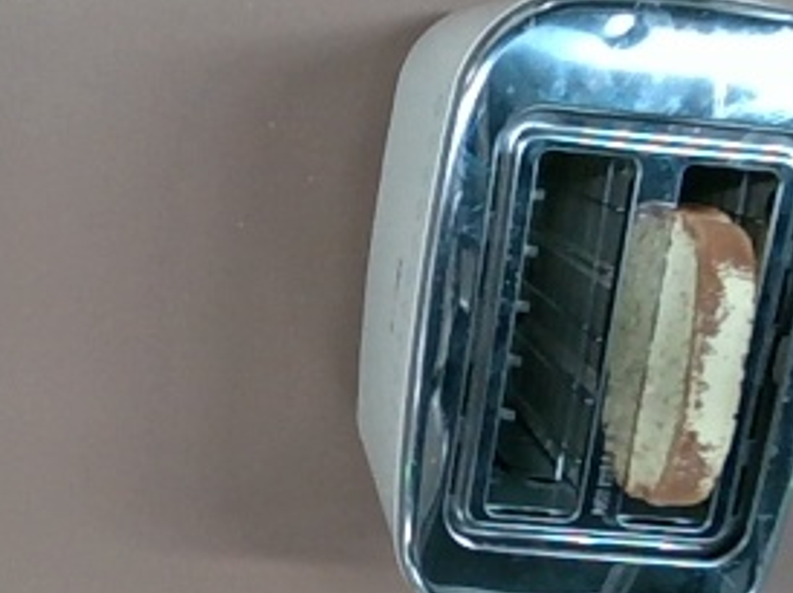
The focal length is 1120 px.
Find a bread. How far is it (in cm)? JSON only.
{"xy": [690, 270], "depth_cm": 37.7}
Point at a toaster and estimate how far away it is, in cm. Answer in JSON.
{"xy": [565, 117], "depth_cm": 39.0}
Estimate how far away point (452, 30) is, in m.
0.47
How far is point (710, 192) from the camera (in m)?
0.43
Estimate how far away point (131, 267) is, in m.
0.58
